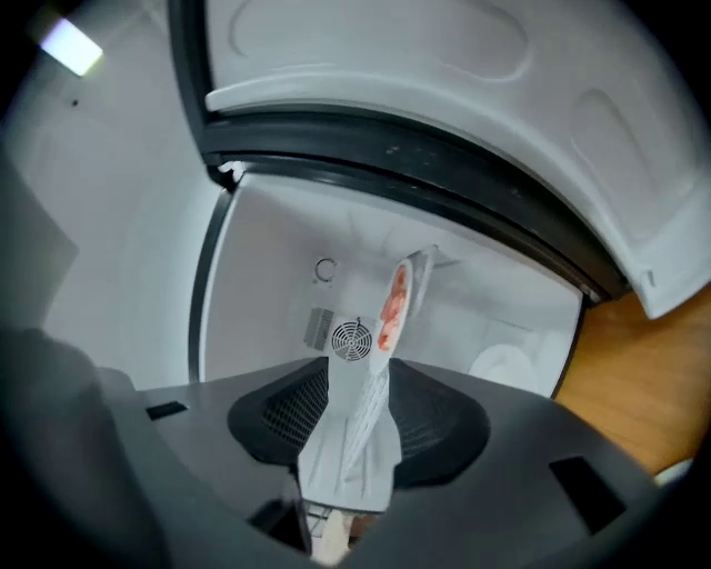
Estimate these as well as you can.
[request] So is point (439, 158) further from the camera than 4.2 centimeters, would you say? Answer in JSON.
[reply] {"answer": true}
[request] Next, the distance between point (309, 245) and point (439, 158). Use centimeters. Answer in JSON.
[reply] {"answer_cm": 25.8}
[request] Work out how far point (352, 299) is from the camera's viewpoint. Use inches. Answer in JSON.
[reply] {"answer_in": 12.9}
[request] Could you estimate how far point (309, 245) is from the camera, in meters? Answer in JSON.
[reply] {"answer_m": 0.289}
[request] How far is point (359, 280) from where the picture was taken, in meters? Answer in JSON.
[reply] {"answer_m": 0.327}
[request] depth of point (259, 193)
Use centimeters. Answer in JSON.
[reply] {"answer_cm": 13.4}
